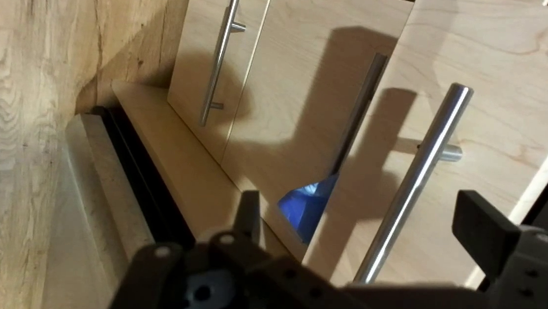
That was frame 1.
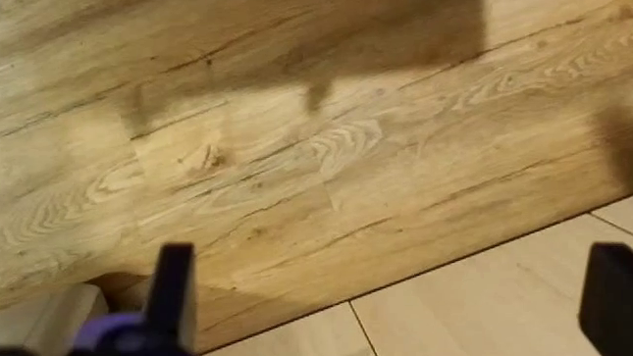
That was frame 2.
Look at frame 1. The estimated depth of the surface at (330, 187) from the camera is 31.6cm.
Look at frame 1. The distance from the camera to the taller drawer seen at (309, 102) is 41.9cm.
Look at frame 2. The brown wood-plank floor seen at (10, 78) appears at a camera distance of 108.7cm.
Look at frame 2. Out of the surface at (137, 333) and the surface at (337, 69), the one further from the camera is the surface at (337, 69).
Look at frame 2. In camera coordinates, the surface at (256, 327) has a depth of 123.4cm.
